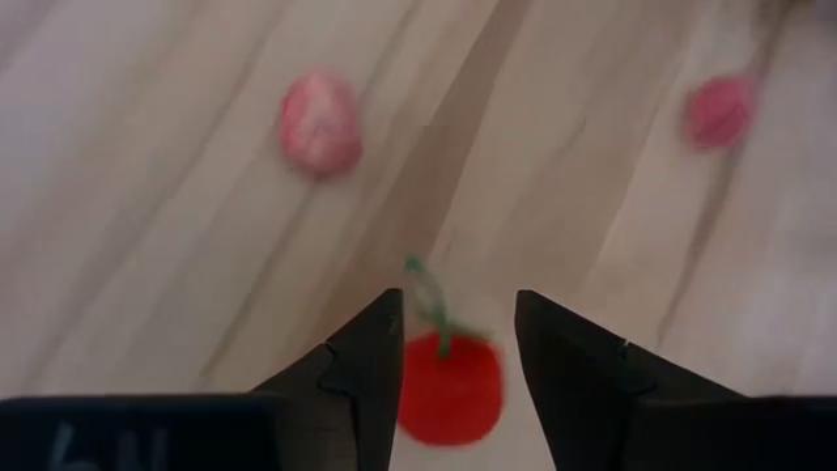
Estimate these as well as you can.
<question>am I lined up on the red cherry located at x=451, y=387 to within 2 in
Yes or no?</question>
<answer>Yes.</answer>
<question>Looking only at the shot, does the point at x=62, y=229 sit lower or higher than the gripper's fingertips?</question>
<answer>Higher.</answer>
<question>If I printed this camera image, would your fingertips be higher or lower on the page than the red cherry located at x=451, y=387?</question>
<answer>Higher.</answer>
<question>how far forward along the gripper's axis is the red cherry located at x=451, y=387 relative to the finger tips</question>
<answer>1.0 cm.</answer>
